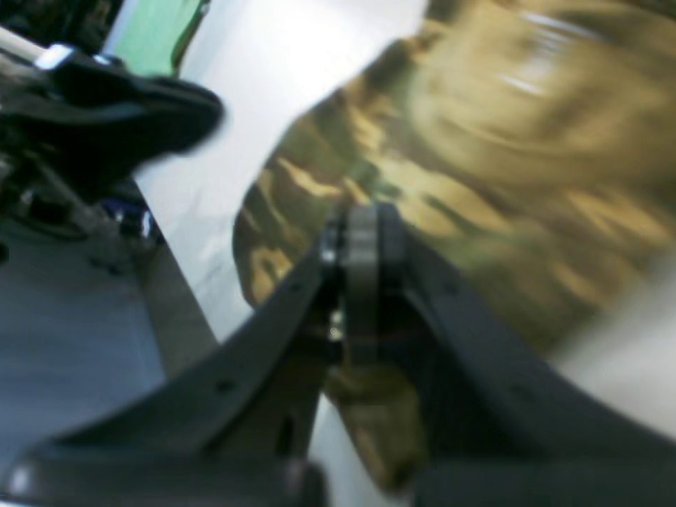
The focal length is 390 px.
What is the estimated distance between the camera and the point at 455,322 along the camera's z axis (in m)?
0.070

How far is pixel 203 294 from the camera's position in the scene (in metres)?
0.351

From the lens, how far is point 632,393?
134 mm

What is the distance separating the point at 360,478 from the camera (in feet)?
0.666

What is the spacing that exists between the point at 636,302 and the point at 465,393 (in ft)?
0.405

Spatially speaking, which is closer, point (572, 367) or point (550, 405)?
point (550, 405)

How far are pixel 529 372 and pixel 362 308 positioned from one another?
0.042 metres

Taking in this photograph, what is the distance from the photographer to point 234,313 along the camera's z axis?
0.314 meters

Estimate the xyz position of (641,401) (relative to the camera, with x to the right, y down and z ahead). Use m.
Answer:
(0.112, 0.055, 0.132)

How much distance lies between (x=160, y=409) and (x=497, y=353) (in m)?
0.051

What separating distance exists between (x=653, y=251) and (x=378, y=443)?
14.6cm

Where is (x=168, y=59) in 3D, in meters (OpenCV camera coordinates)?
(-0.249, -0.288, 0.595)

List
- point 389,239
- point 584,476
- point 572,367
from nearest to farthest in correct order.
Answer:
point 584,476
point 389,239
point 572,367

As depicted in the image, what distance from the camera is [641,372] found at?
134 mm

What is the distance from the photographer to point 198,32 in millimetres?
544

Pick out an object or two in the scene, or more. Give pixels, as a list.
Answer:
- cloth (517, 140)

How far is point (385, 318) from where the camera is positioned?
0.095m

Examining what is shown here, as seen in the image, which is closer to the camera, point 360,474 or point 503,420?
point 503,420
